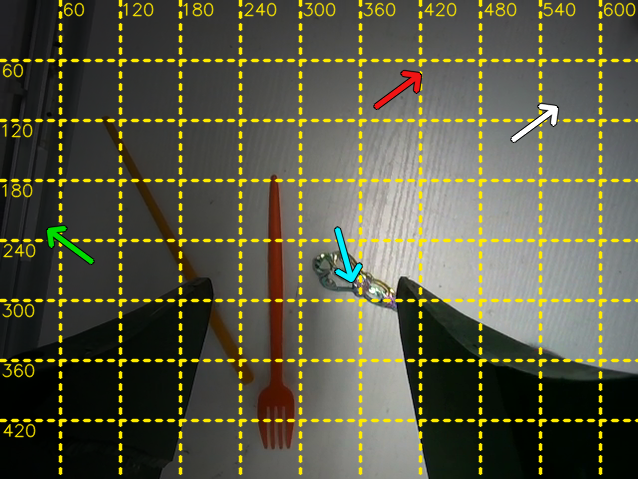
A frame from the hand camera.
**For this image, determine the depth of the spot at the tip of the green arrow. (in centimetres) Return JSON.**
{"answer_cm": 24.4}

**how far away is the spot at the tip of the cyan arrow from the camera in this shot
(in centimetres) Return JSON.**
{"answer_cm": 25.1}

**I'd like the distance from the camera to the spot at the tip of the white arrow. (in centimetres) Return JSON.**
{"answer_cm": 25.0}

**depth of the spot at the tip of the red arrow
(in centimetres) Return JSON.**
{"answer_cm": 24.6}

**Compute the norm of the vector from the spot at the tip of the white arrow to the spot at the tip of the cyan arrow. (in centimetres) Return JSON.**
{"answer_cm": 17.2}

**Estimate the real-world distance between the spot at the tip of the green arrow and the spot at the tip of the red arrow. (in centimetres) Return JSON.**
{"answer_cm": 25.3}

